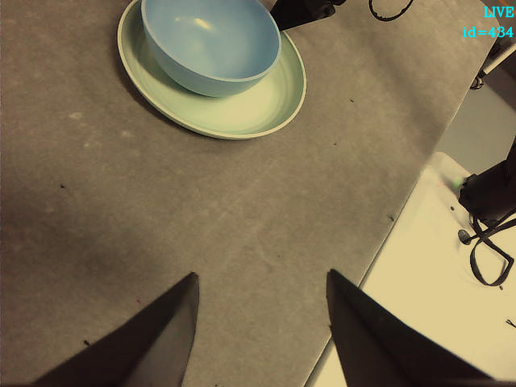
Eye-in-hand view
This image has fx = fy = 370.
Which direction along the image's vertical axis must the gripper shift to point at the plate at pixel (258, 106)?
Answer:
Up
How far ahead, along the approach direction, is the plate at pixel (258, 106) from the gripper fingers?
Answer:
Approx. 31.2 centimetres
